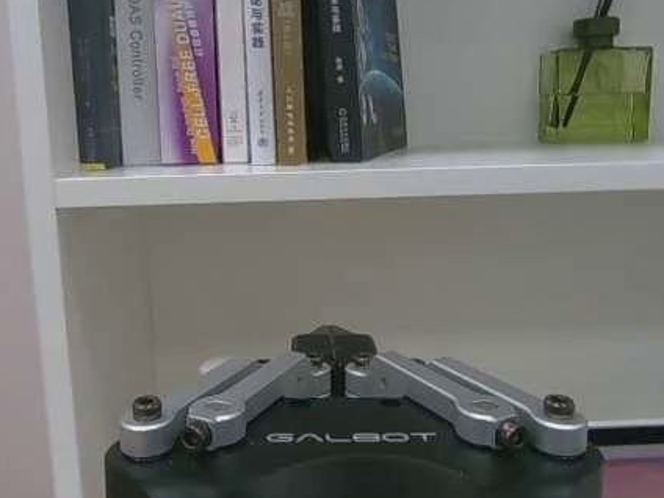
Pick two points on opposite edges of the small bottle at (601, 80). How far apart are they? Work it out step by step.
Actual size ≈ 10.0 cm
Edges: (541, 80), (650, 80)
Size in pixels = 650 - 541 = 109 px
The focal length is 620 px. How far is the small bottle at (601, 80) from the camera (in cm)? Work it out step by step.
Distance = focal length × actual size / size in pixels = 620 × 10.0 / 109 = 56.9 cm
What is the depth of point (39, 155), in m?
0.375
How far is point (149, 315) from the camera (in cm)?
63.8
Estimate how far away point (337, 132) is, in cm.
43.0
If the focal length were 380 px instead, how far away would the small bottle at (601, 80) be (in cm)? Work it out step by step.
Distance = focal length × actual size / size in pixels = 380 × 10.0 / 109 = 34.9 cm
